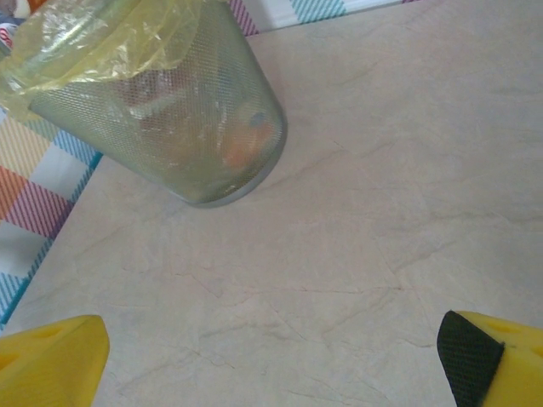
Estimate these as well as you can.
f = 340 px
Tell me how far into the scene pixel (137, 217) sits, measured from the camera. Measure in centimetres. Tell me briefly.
Pixel (137, 217) is at a depth of 55.5 cm.

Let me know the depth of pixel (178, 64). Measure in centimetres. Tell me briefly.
The z-distance from the camera to pixel (178, 64) is 29.5 cm.

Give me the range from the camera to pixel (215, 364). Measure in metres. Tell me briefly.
Looking through the camera, pixel (215, 364) is about 0.373 m away.

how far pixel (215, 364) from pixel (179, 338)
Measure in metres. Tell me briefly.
Pixel (215, 364) and pixel (179, 338) are 0.065 m apart.

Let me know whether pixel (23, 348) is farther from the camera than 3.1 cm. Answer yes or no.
Yes.

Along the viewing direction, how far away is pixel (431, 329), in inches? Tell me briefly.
The estimated depth of pixel (431, 329) from the camera is 11.7 in.

